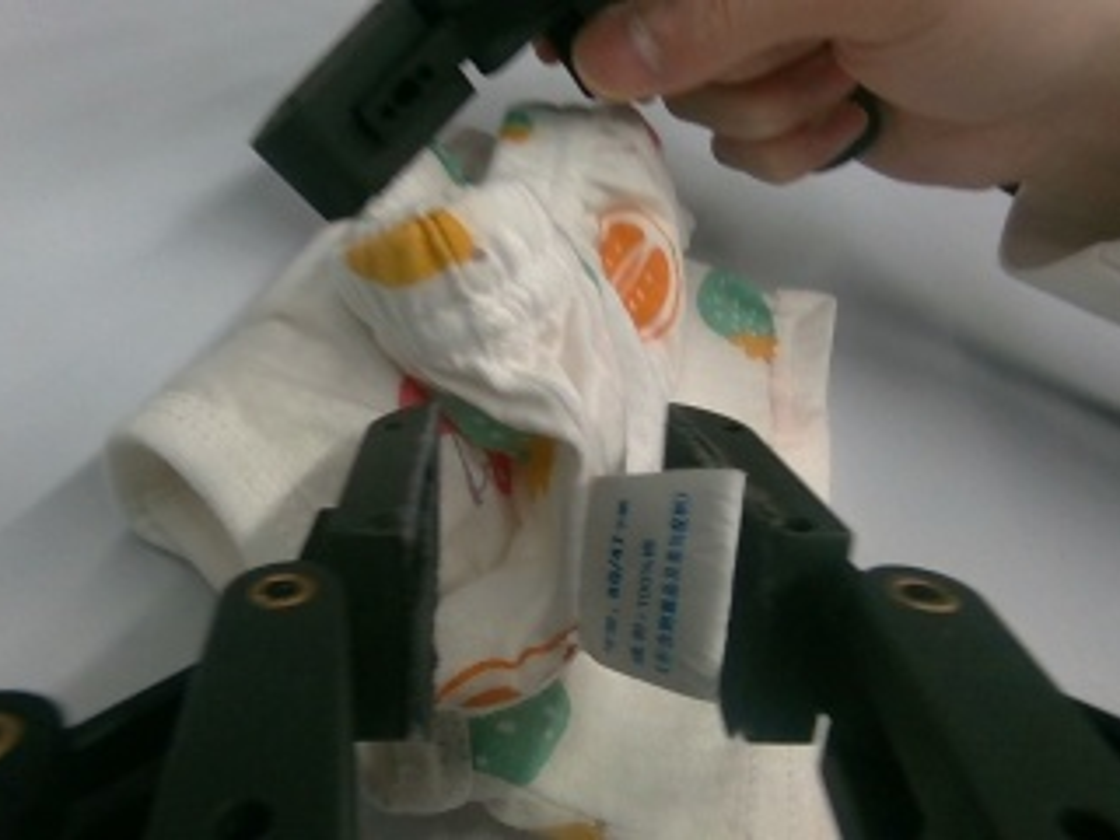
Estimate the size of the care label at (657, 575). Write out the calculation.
Physical size ≈ 2.3 cm
Endpoints: (644, 680), (671, 471)
Size in the image = √((671 - 644)² + (680 - 471)²) = 211 px
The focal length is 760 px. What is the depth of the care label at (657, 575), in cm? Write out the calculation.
Distance from the camera = focal length · physical size / size in the image = 760 · 2.3 / 211 = 8.3 cm
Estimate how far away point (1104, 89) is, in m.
0.17
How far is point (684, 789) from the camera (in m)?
0.12
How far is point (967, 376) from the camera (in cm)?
24.1
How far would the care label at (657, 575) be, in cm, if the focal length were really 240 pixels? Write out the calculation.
Distance from the camera = focal length · physical size / size in the image = 240 · 2.3 / 211 = 2.6 cm
